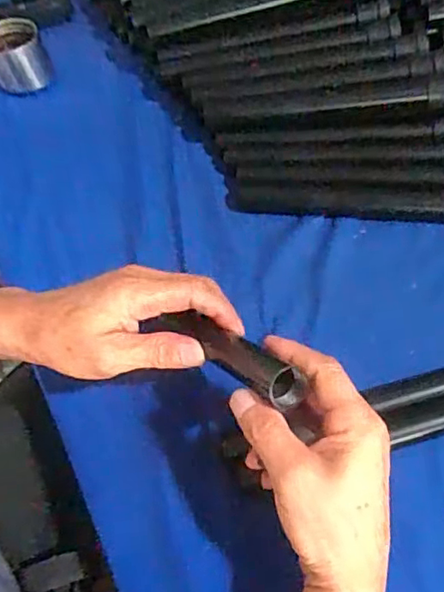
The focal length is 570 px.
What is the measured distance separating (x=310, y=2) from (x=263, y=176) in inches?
8.23

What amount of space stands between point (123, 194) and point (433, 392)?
49.5cm

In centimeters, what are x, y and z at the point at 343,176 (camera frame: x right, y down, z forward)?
(12.0, -10.8, 54.8)

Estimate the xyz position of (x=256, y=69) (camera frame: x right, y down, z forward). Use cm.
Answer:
(4.6, -22.0, 62.7)

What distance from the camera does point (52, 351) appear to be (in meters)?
0.384

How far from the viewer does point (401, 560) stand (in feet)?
1.097

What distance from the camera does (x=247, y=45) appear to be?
0.646 m

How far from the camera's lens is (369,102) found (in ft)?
1.881

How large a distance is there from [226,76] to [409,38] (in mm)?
187

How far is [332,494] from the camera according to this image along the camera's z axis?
27.5 cm

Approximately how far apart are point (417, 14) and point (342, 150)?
0.606ft

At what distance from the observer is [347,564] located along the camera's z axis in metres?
0.265

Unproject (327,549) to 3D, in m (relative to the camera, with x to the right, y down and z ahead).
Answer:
(0.055, 0.131, 0.269)

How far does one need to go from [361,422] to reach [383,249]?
254 mm

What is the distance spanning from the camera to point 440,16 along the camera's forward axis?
0.612 m

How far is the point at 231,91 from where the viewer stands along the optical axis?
613 millimetres

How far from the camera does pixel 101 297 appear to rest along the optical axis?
14.89 inches
